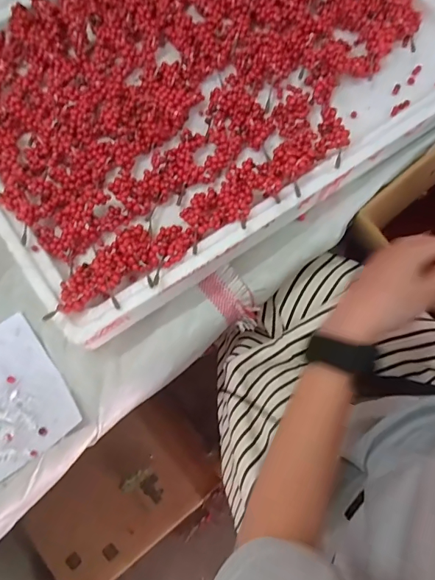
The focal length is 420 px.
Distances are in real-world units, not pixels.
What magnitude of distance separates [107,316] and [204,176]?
193 millimetres

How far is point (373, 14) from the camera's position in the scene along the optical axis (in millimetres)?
550

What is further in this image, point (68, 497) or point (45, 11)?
point (68, 497)

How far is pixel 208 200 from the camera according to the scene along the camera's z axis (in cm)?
47.3

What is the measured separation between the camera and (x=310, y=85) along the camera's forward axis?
0.526 metres

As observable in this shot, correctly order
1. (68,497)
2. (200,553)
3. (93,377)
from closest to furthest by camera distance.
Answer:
1. (93,377)
2. (68,497)
3. (200,553)

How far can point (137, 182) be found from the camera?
484 millimetres

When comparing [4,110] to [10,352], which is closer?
[10,352]

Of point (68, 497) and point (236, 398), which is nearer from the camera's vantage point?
point (236, 398)

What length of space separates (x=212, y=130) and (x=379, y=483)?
16.10 inches

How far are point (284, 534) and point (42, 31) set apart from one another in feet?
2.031

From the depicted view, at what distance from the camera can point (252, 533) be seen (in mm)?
295

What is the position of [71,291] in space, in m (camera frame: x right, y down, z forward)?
(-0.144, 0.005, 0.420)

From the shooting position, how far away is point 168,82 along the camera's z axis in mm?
520

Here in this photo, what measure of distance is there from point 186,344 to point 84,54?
376mm

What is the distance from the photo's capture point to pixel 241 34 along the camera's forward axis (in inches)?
21.39

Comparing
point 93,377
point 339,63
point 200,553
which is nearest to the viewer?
point 93,377

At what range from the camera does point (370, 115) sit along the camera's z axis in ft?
1.675

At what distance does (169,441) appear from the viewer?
90.0 centimetres

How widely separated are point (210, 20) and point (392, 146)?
278 mm

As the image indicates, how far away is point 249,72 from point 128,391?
401mm

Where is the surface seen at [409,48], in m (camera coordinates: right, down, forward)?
(0.232, -0.285, 0.529)

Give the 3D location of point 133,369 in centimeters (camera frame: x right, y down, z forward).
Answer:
(-9.2, 9.0, 45.4)
